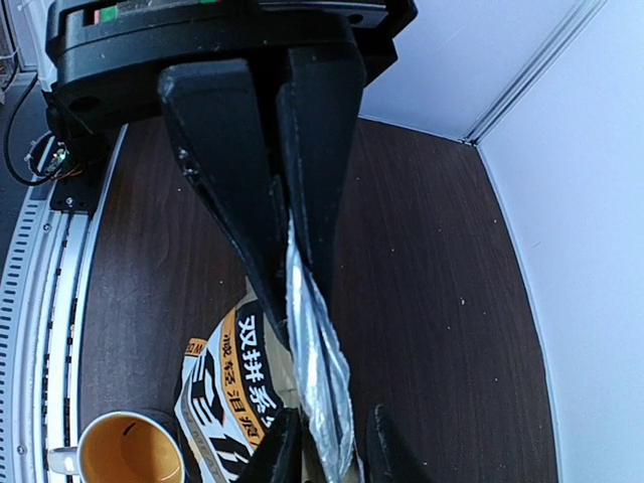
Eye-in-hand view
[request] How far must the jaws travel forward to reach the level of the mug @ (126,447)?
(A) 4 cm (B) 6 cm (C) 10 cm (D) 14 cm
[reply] (C)
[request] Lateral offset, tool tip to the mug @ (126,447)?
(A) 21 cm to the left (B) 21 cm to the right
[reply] (A)
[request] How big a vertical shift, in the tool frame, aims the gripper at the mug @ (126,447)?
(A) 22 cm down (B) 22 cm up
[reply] (A)
